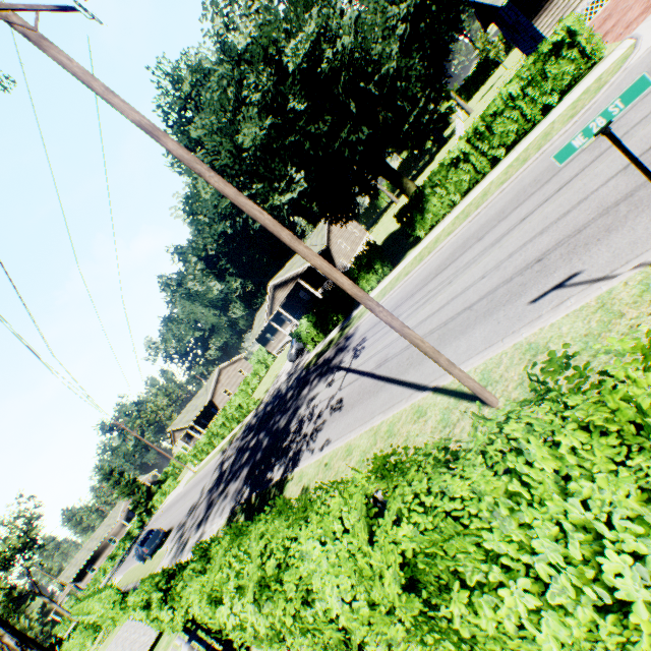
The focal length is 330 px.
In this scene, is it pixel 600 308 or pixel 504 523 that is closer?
pixel 504 523

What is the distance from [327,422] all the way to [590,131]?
10666 millimetres

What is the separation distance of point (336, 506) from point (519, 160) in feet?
47.1

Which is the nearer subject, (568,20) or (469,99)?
(568,20)

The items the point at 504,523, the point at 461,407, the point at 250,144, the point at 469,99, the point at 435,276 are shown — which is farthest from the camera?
the point at 469,99

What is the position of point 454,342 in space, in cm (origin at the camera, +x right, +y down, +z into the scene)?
(319, 42, 808)

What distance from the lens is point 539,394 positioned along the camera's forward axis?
2416 millimetres

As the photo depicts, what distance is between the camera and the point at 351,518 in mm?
3494

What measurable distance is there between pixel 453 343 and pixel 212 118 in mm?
12842

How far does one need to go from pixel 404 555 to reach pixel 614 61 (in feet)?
53.2

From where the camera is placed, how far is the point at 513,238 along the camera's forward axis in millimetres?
8992

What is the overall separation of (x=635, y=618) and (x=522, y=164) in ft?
46.4

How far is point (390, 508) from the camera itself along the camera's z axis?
300cm

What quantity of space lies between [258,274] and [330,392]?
51.6m

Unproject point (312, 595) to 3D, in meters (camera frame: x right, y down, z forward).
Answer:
(-0.13, 2.86, 3.44)

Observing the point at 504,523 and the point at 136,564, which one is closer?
the point at 504,523

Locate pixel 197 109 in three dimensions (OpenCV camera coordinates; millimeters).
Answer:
(-19646, -33265, 50094)

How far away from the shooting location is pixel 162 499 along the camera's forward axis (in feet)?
181

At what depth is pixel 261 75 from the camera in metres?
13.0

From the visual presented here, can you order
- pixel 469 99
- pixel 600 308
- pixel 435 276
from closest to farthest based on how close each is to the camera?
pixel 600 308
pixel 435 276
pixel 469 99

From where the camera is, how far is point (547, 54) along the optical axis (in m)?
12.6

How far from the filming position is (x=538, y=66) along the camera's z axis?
1289 cm

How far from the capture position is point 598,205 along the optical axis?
6699 millimetres
